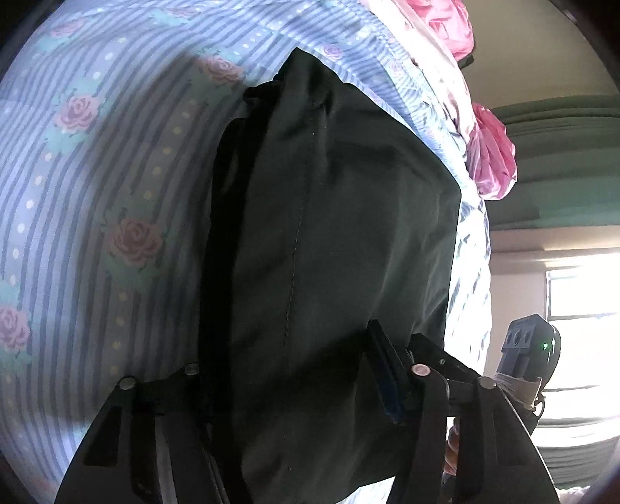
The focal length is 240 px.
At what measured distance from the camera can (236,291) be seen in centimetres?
7.4

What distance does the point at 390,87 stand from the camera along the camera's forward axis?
17.7cm

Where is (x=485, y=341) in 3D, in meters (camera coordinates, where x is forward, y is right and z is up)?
(0.595, 0.595, -0.261)

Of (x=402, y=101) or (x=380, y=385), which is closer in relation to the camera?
(x=380, y=385)

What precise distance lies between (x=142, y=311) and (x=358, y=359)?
0.315 ft

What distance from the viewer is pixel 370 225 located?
105 millimetres

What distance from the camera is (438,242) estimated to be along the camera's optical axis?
18.1 cm

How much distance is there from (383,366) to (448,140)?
0.325 metres

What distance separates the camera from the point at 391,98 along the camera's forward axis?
0.187 metres

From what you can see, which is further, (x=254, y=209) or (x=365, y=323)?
(x=365, y=323)

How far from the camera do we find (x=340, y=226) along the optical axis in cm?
9.5

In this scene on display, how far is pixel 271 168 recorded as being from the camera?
76mm

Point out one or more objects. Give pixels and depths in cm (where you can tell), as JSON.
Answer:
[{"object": "bright window", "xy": [581, 310]}, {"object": "black pants", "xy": [333, 217], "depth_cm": 9.3}]

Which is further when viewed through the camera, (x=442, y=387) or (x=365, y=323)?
(x=365, y=323)

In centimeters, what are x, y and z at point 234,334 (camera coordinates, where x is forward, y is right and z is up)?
(7.4, -2.4, -2.4)

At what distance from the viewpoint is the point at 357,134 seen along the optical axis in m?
0.104

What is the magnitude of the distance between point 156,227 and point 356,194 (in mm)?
82

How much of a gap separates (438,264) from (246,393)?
0.187 m
